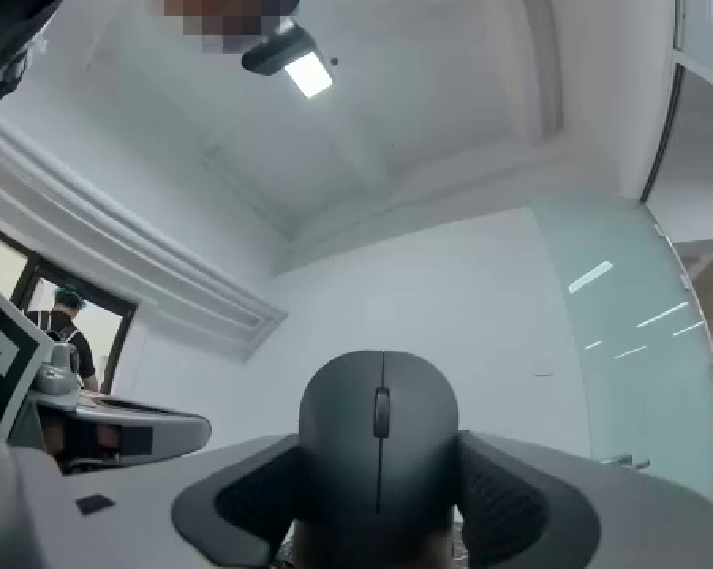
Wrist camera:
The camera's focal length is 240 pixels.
**Question:** Please tell me the depth of the spot at pixel <580, 299> as seen from the camera.
[1] 3ft
[2] 1ft
[3] 6ft
[4] 2ft
**Answer:** [1]

**Question:** Distance of the spot at pixel <218, 117> from the lens?
[1] 6ft
[2] 10ft
**Answer:** [1]

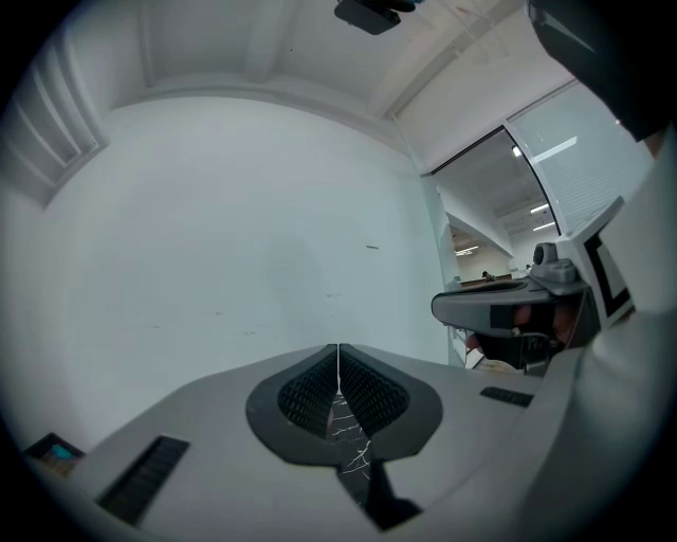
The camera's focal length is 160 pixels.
**Question:** Please tell me the depth of the plain white wall at <213, 245> as seen from the camera. Roughly is fine.
**Answer:** 2ft

**Question:** Distance of the spot at pixel <292, 286> from the lens? Roughly is fine.
**Answer:** 2ft

